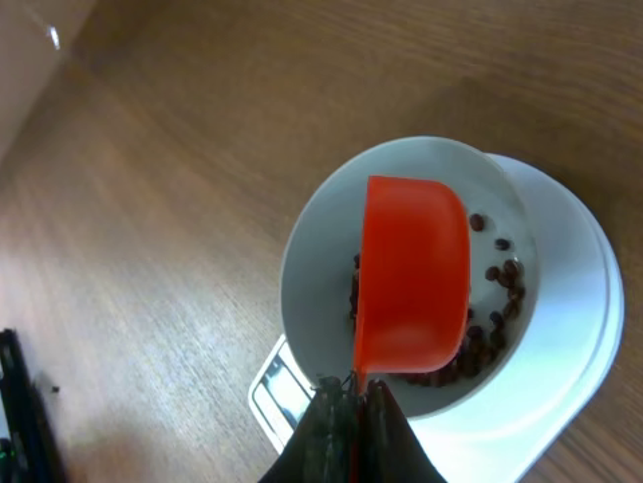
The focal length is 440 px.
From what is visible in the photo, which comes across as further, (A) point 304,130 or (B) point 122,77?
(B) point 122,77

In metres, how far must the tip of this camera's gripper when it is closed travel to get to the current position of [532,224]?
0.098

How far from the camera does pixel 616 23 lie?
234mm

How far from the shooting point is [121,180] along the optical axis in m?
0.531

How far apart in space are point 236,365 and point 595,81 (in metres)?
0.304

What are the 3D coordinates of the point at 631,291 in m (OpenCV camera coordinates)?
(0.149, 0.024, 0.195)

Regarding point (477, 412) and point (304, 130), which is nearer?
point (477, 412)

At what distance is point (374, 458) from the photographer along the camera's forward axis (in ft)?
0.206

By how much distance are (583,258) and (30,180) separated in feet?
2.545

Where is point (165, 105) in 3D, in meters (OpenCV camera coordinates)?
(-0.180, -0.158, 0.522)

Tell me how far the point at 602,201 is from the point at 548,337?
0.087m

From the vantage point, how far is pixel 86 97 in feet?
2.204

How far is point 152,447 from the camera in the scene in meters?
0.366

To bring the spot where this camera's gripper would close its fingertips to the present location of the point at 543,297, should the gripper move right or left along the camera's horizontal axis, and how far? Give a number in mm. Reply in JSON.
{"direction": "right", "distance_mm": 88}

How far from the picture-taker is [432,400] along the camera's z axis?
0.178 meters

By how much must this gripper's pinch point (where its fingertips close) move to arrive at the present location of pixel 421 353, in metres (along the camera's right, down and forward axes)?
(0.014, -0.009, 0.004)

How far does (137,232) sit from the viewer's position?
0.476 m

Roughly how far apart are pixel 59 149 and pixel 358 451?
2.411ft

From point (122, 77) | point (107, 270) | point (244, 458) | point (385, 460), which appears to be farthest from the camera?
point (122, 77)

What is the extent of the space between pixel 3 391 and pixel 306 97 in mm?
448

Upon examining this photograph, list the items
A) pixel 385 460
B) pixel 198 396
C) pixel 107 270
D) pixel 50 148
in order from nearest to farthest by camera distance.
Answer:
pixel 385 460, pixel 198 396, pixel 107 270, pixel 50 148

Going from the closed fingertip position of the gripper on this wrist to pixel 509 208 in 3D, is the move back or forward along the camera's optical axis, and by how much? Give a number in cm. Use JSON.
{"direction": "forward", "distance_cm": 9.1}

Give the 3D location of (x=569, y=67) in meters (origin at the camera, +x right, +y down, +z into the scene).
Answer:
(0.147, -0.103, 0.243)

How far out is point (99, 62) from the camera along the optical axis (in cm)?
68.4

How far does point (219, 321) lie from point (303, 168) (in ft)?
0.463

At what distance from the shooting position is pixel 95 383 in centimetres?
44.1

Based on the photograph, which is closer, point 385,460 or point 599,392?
point 385,460
